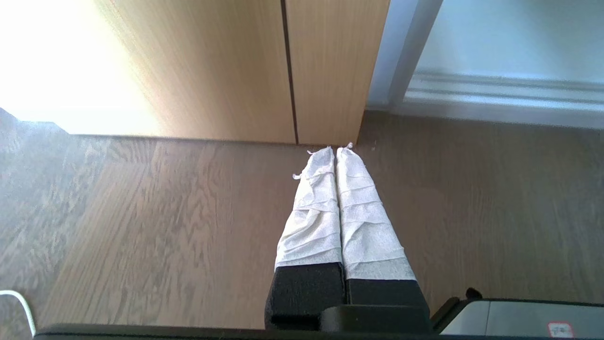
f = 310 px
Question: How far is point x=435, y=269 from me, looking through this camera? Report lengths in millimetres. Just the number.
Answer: 687

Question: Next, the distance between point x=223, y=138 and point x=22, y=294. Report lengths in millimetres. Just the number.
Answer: 577

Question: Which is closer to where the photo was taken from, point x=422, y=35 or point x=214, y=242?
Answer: point x=422, y=35

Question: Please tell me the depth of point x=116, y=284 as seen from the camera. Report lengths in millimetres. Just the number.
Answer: 689

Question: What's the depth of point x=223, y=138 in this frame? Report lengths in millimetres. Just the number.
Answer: 812

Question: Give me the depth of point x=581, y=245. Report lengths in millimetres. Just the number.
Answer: 694

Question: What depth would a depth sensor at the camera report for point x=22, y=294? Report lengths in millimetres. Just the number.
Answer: 687

